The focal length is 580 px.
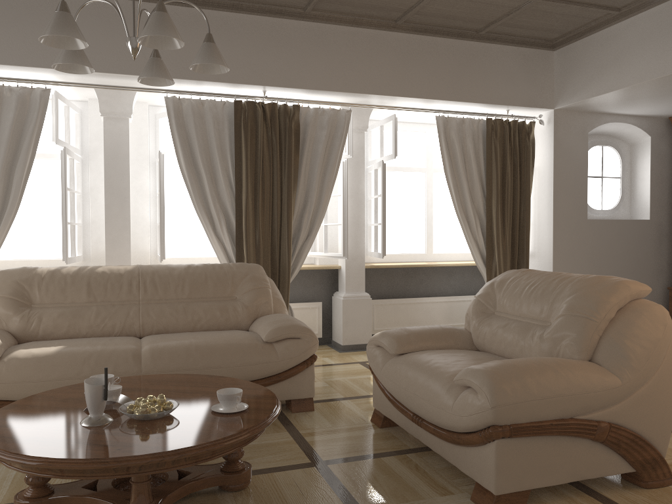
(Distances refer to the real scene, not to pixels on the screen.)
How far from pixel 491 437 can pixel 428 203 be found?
14.0 feet

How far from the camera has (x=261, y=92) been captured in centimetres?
489

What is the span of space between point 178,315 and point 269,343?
696 millimetres

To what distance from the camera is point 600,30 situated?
5.02m

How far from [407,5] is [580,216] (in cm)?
269

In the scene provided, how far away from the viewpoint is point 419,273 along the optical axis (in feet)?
20.3

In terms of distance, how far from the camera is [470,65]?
5.29 metres

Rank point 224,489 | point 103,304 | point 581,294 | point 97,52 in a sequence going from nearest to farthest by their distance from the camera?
1. point 224,489
2. point 581,294
3. point 103,304
4. point 97,52

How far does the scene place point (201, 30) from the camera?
4511 mm

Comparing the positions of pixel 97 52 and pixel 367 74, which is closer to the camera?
pixel 97 52

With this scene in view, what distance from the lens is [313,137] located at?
504cm

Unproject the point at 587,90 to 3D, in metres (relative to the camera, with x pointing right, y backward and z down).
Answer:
(2.24, -5.18, -1.43)

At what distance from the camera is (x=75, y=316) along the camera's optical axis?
365cm

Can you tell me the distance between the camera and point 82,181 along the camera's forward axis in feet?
17.0

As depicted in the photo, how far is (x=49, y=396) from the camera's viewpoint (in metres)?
2.57

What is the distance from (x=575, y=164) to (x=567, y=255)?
896 mm

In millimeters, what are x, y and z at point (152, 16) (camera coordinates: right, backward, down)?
(-662, -2100, -851)

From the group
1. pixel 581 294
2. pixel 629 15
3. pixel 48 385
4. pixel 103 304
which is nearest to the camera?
pixel 581 294

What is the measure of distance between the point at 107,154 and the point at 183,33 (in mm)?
1179

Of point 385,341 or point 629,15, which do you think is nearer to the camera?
point 385,341

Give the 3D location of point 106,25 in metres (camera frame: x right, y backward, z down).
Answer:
(-1.69, -4.29, -1.67)

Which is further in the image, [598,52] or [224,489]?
[598,52]

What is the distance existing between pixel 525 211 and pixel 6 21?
4.58m
